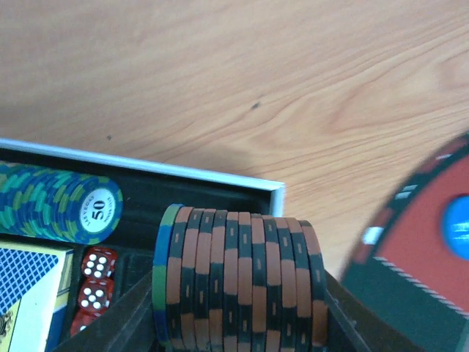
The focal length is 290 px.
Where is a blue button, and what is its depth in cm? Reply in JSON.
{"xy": [456, 215], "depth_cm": 21.4}
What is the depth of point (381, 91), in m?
0.221
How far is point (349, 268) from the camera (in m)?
0.205
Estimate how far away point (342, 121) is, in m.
0.216
